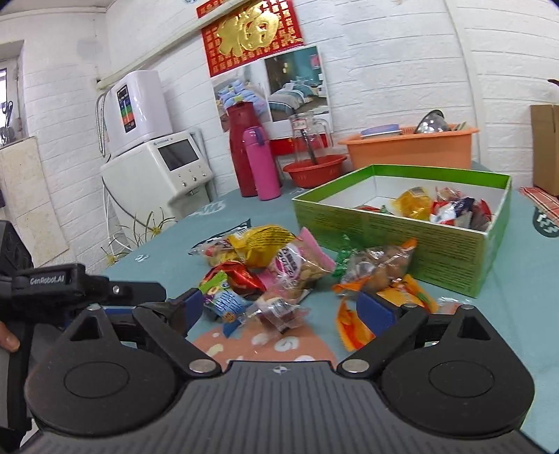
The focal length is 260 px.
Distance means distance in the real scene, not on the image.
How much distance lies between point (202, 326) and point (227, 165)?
0.770m

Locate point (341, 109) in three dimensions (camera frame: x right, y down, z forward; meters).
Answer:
(0.179, -0.349, 0.708)

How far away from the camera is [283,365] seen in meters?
0.057

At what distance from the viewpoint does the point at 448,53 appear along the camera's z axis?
19.70 inches

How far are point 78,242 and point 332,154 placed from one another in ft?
3.520

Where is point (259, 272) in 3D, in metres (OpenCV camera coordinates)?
(-0.025, 0.053, 0.297)

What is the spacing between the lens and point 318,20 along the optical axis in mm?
601

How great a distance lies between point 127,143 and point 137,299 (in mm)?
884

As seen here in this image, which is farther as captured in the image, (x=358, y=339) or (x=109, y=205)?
(x=109, y=205)

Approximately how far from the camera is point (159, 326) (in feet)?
0.231

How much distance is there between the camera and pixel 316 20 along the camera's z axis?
1.975ft

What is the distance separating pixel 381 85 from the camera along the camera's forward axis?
0.630m

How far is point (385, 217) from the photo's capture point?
250 millimetres

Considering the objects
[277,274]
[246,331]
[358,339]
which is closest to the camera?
[358,339]

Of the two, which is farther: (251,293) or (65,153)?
(65,153)

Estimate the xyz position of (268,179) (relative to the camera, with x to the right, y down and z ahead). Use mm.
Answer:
(-34, -122, 675)

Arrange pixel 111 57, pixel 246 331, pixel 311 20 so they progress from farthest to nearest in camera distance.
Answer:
pixel 111 57, pixel 311 20, pixel 246 331

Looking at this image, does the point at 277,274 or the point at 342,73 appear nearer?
the point at 277,274

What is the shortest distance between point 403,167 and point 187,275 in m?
0.409

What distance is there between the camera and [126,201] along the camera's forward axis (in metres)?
0.916

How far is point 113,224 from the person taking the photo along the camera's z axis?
3.363 feet

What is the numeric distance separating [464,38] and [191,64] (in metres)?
0.939

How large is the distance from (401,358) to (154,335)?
0.225ft
